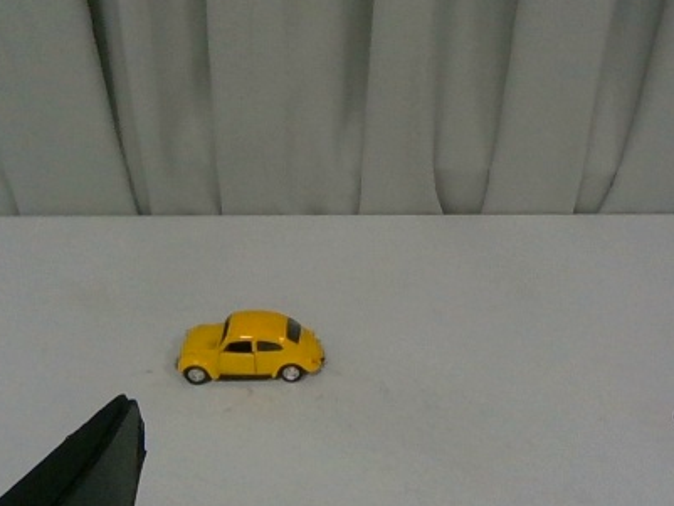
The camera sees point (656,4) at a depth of 22.3 in.
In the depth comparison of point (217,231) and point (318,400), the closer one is point (318,400).
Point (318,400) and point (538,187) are 12.7 in apart.
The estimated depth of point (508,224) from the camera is 26.7 in.
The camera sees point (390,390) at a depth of 18.8 in.
